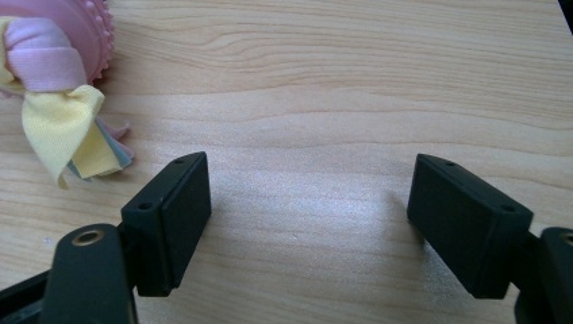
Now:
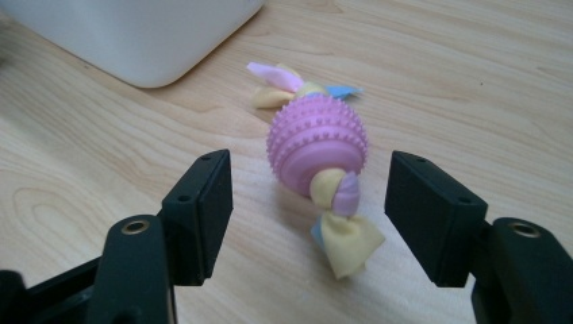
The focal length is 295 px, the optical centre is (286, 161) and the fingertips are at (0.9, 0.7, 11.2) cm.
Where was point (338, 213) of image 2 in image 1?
[38, 89]
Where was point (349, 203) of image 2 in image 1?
[42, 63]
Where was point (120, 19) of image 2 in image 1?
out of view
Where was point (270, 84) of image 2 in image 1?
out of view
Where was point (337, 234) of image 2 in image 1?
[51, 122]
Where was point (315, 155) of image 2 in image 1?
out of view
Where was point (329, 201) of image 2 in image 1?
[8, 71]
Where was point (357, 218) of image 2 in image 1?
[82, 93]
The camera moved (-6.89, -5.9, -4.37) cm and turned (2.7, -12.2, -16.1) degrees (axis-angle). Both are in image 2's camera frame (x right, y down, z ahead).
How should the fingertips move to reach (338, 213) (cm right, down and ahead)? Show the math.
In image 1: (38, 89)
Lens distortion: small
Without the rotation = (38, 89) rotated by (-2.7, 12.2, 16.1) degrees = (154, 63)
Parallax in x = 154 - 338 = -184 px
Pixels from centre = 154 - 286 = -132 px
Depth = (focal length · move right - pixels from centre · move ahead) / parallax = (295 · (-6.89) - (-132) · (-4.37)) / (-184) = (-2032.55 - 576.84) / (-184) = -2609.39 / (-184) = 14.2 cm
Right of the camera = (x - centre x) · depth / focal length = (338 - 286) · 14.2 / 295 = 2.5 cm
Down from the camera = (y - centre y) · depth / focal length = (213 - 161) · 14.2 / 295 = 2.5 cm
From the fingertips = (right, down, depth) - fingertips = (2.5, 2.5, 14.2) - (0.9, 0.7, 11.2) = (1.6, 1.8, 3.0) cm
Between the fingers? no
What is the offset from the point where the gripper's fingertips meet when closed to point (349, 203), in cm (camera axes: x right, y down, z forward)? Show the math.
In image 1: (42, 63)
Lens distortion: small
Without the rotation = (42, 63) rotated by (-2.7, 12.2, 16.1) degrees = (164, 42)
Parallax in x = 164 - 349 = -185 px
Pixels from centre = 164 - 286 = -122 px
Depth = (focal length · move right - pixels from centre · move ahead) / parallax = (295 · (-6.89) - (-122) · (-4.37)) / (-185) = (-2032.55 - 533.14) / (-185) = -2565.69 / (-185) = 13.9 cm
Right of the camera = (x - centre x) · depth / focal length = (349 - 286) · 13.9 / 295 = 3.0 cm
Down from the camera = (y - centre y) · depth / focal length = (203 - 161) · 13.9 / 295 = 2.0 cm
From the fingertips = (right, down, depth) - fingertips = (3.0, 2.0, 13.9) - (0.9, 0.7, 11.2) = (2.1, 1.3, 2.7) cm
Between the fingers? no
